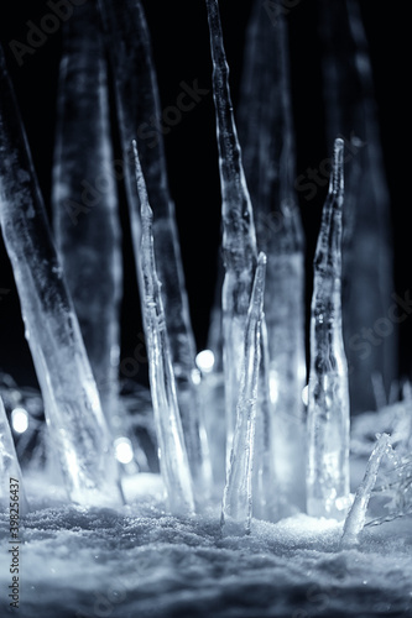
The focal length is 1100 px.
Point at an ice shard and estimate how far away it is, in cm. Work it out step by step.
Position in the image: (329, 365)
Edge pixels: (329, 517), (337, 142)
Apparent span = sqrt((337 - 329)**2 + (517 - 142)**2) = 375 px
Actual span ~ 25.0 cm
Depth = focal length * actual span / apparent span = 1100 * 25.0 / 375 = 73.3 cm
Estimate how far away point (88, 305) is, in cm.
87.7
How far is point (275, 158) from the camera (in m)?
0.91
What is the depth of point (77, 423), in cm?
73.3
